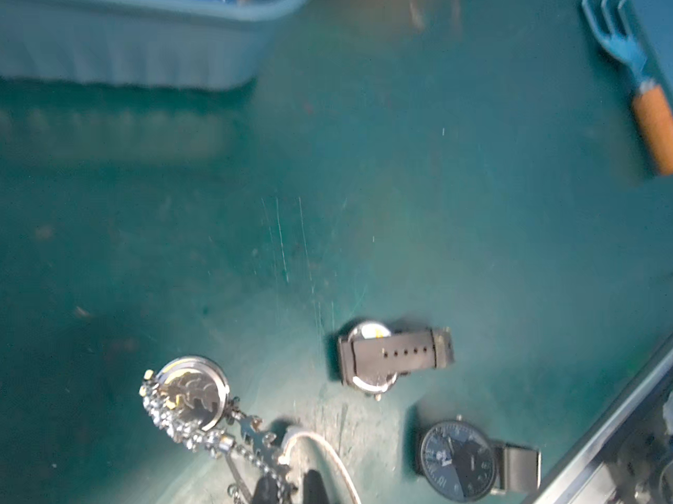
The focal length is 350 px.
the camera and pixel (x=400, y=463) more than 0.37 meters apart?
No
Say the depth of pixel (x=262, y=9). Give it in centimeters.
14.7
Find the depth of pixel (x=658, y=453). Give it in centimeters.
30.6
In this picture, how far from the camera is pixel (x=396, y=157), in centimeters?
25.6
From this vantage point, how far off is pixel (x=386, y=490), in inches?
7.9
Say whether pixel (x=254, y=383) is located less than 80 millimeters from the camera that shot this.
No
